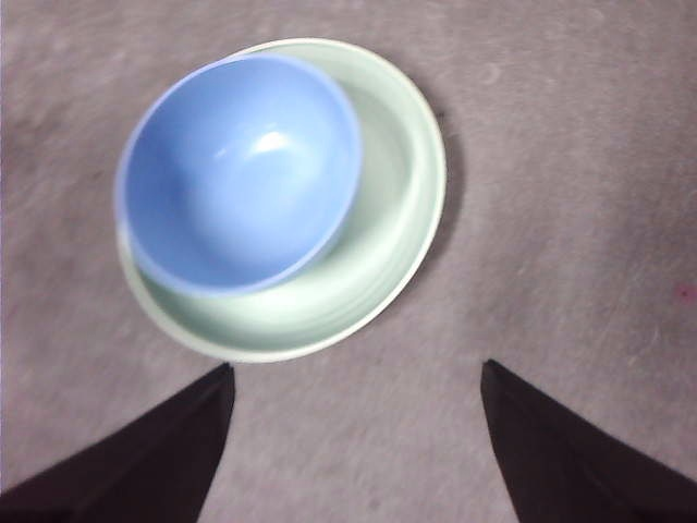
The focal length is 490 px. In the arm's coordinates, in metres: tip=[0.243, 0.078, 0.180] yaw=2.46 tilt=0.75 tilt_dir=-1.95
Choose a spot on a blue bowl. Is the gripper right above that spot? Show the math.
Blue bowl: at (237, 177)
Going straight down, the gripper lands at: (432, 408)
Offset right in the picture ≈ -0.121 m
Offset up in the picture ≈ 0.148 m
Picture right, in the arm's axes = (cos(yaw), sin(yaw)) = (cos(2.46), sin(2.46)) = (-0.777, 0.630)
Picture up, in the arm's axes = (-sin(yaw), cos(yaw)) = (-0.630, -0.777)
Move = offset right × picture right + offset up × picture up = -0.121 × (-0.777, 0.630) + 0.148 × (-0.630, -0.777) = (0.001, -0.191) m
New position = tip + move = (0.243, 0.078) + (0.001, -0.191) = (0.244, -0.113) m
Distance to move = √(0.001² + (-0.191)²) = 0.191 m
Lined up (within 0.02 m)? 0.191 ≥ 0.02, so no
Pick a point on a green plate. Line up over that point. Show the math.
Green plate: at (296, 318)
Going straight down, the gripper lands at: (432, 408)
Offset right in the picture ≈ -0.076 m
Offset up in the picture ≈ 0.051 m
Picture right, in the arm's axes = (cos(yaw), sin(yaw)) = (cos(2.46), sin(2.46)) = (-0.777, 0.630)
Picture up, in the arm's axes = (-sin(yaw), cos(yaw)) = (-0.630, -0.777)
Move = offset right × picture right + offset up × picture up = -0.076 × (-0.777, 0.630) + 0.051 × (-0.630, -0.777) = (0.027, -0.088) m
New position = tip + move = (0.243, 0.078) + (0.027, -0.088) = (0.270, -0.010) m
Distance to move = √(0.027² + (-0.088)²) = 0.092 m
Lined up before moving (within 0.02 m)? 0.092 ≥ 0.02, so no
